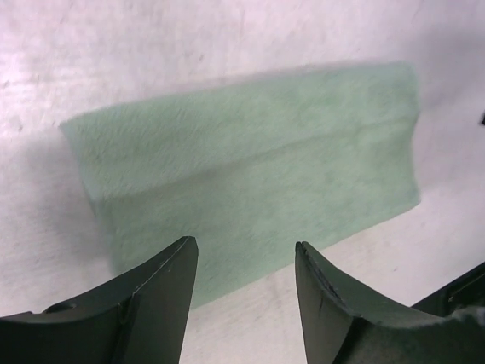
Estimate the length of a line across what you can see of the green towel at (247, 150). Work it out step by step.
Real size ≈ 13.9 cm
Edges: (235, 85), (272, 271)
Size in the image = √((272 − 235)² + (271 − 85)²) = 190 px
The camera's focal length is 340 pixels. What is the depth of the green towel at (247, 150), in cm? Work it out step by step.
Distance from the camera = focal length × real size ÷ size in the image = 340 × 13.9 ÷ 190 = 24.9 cm
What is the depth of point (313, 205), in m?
0.270
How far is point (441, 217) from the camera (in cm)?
36.7
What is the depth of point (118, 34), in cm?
17.8
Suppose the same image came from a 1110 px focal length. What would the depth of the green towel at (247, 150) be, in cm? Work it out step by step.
Distance from the camera = focal length × real size ÷ size in the image = 1110 × 13.9 ÷ 190 = 81.2 cm
